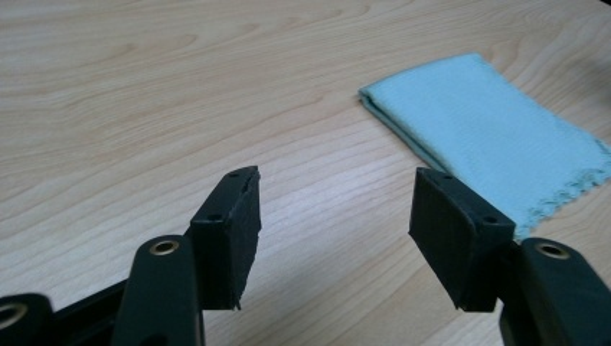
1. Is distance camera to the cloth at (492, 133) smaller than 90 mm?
no
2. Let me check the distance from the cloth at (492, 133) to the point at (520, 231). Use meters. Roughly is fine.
That's roughly 0.07 m.
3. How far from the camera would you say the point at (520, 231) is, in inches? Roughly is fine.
The camera is 6 in from the point at (520, 231).
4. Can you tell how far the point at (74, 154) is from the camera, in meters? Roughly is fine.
It's roughly 0.15 m from the lens.
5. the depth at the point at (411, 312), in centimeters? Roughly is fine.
Estimated at 13 cm.
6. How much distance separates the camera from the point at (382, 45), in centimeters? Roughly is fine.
I'd say 26 cm.
